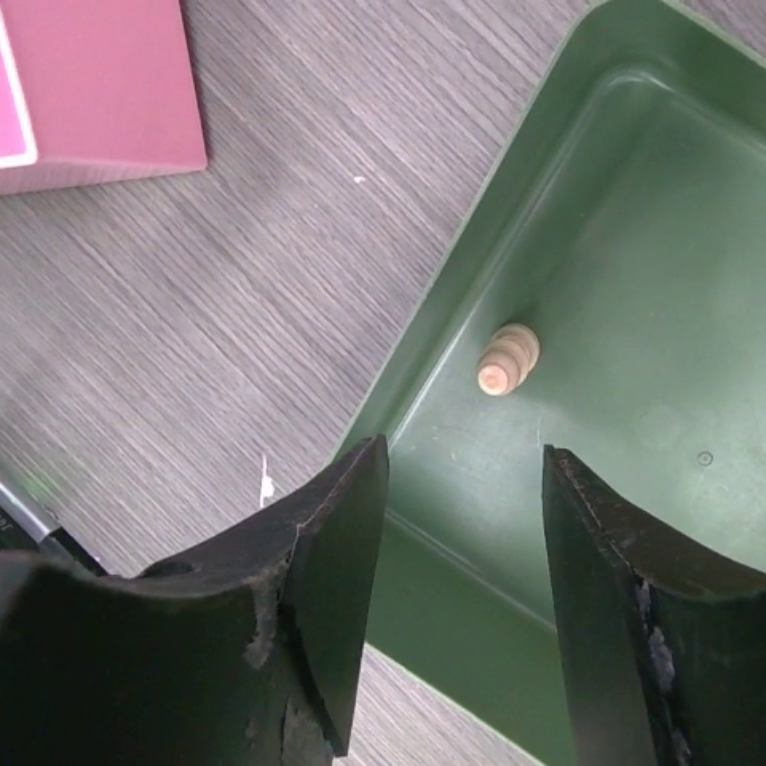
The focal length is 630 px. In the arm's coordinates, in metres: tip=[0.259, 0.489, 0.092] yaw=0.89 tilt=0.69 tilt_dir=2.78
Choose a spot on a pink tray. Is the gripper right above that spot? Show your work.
Pink tray: at (75, 86)
Going straight down, the gripper lands at: (514, 391)
Gap right in the picture ≈ -0.109 m
Gap up in the picture ≈ 0.090 m
Picture right, in the arm's axes = (cos(yaw), sin(yaw)) = (cos(0.89), sin(0.89)) = (0.629, 0.777)
Picture up, in the arm's axes = (-sin(yaw), cos(yaw)) = (-0.777, 0.629)
Move = gap right · picture right + gap up · picture up = -0.109 · (0.629, 0.777) + 0.090 · (-0.777, 0.629) = (-0.138, -0.028) m
New position = tip + move = (0.259, 0.489) + (-0.138, -0.028) = (0.121, 0.461) m
Distance to move = √((-0.138)² + (-0.028)²) = 0.141 m
Lined up (within 0.02 m)? 0.141 ≥ 0.02, so no
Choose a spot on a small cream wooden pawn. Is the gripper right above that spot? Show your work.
Small cream wooden pawn: at (508, 359)
Going straight down, the gripper lands at: (514, 391)
Gap right in the picture ≈ 0.005 m
Gap up in the picture ≈ 0.018 m
Picture right, in the arm's axes = (cos(yaw), sin(yaw)) = (cos(0.89), sin(0.89)) = (0.629, 0.777)
Picture up, in the arm's axes = (-sin(yaw), cos(yaw)) = (-0.777, 0.629)
Move = gap right · picture right + gap up · picture up = 0.005 · (0.629, 0.777) + 0.018 · (-0.777, 0.629) = (-0.011, 0.015) m
New position = tip + move = (0.259, 0.489) + (-0.011, 0.015) = (0.248, 0.504) m
Distance to move = √((-0.011)² + 0.015²) = 0.019 m
Lined up (within 0.02 m)? 0.019 < 0.02, so yes
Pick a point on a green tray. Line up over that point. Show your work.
Green tray: at (742, 278)
Going straight down, the gripper lands at: (514, 391)
Gap right in the picture ≈ 0.069 m
Gap up in the picture ≈ 0.040 m
Picture right, in the arm's axes = (cos(yaw), sin(yaw)) = (cos(0.89), sin(0.89)) = (0.629, 0.777)
Picture up, in the arm's axes = (-sin(yaw), cos(yaw)) = (-0.777, 0.629)
Move = gap right · picture right + gap up · picture up = 0.069 · (0.629, 0.777) + 0.040 · (-0.777, 0.629) = (0.012, 0.079) m
New position = tip + move = (0.259, 0.489) + (0.012, 0.079) = (0.271, 0.568) m
Distance to move = √(0.012² + 0.079²) = 0.080 m
Already lined up (within 0.02 m)? 0.080 ≥ 0.02, so no
